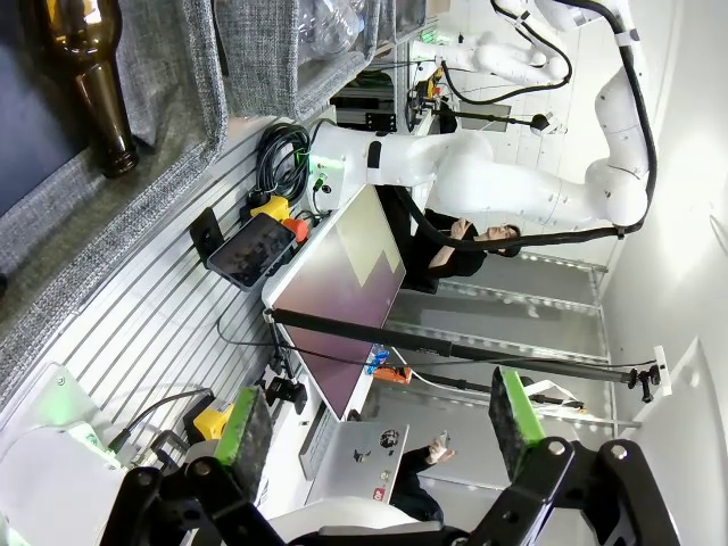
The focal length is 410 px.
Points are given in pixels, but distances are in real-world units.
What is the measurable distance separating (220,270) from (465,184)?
483 mm

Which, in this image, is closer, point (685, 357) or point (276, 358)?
point (276, 358)

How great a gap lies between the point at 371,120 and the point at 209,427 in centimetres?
167.0

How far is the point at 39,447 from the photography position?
29.7 centimetres

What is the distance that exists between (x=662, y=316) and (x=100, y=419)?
324.9cm

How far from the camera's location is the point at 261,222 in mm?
604

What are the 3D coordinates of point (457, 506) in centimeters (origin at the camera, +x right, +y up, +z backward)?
(65.4, -161.3, -256.7)

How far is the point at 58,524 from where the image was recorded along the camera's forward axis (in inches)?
9.44

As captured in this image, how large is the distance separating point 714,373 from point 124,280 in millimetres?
2626

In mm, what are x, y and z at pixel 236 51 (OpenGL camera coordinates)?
(-96, 169, -263)

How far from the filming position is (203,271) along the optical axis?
59.9cm

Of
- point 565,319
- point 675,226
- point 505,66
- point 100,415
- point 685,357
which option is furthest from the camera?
point 565,319

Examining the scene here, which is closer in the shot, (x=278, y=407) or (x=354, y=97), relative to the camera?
(x=278, y=407)

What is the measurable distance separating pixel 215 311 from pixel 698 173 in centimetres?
296.1

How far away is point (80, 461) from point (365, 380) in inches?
41.93

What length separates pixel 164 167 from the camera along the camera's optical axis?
0.222 metres

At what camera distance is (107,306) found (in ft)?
1.360

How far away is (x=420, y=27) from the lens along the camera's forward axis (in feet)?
2.424

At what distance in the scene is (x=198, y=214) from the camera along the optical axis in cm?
56.6

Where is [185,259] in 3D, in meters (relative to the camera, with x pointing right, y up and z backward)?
(-0.258, 0.028, -0.554)

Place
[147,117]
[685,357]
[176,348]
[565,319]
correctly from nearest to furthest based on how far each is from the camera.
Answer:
[147,117], [176,348], [685,357], [565,319]

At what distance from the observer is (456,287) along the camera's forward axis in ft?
12.560

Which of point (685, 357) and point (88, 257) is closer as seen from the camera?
point (88, 257)
